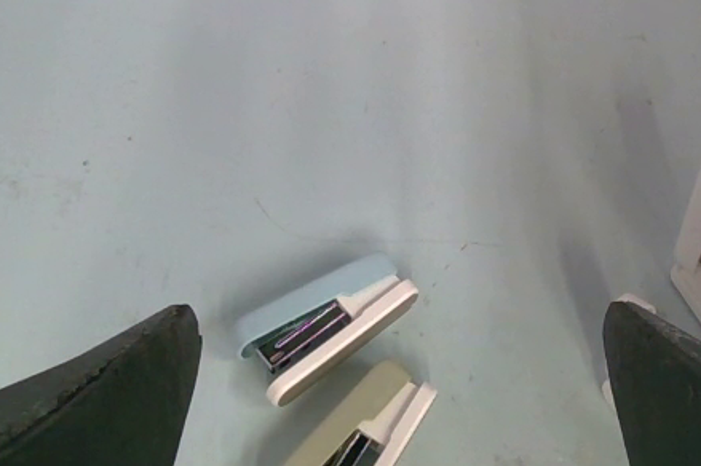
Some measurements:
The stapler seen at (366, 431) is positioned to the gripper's left.
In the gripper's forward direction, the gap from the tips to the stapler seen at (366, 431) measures 67 mm.
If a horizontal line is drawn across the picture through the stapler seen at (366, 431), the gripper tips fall above it.
